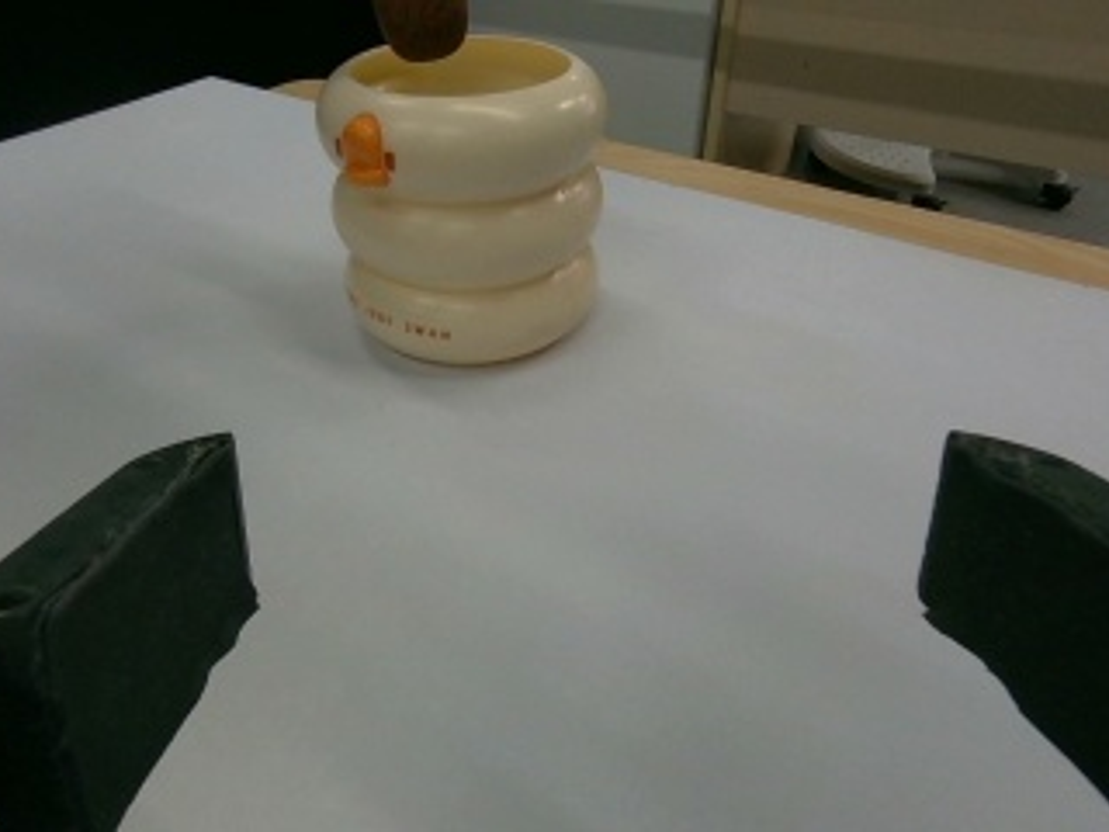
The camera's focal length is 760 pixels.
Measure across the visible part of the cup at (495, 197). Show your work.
Physical size ≈ 9.6 cm
Endpoints: (334, 197), (601, 197)
Size in the image = 601 − 334 = 267 px
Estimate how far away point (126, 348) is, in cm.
30.6
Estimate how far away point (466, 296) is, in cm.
27.1
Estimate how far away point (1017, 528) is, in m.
0.074
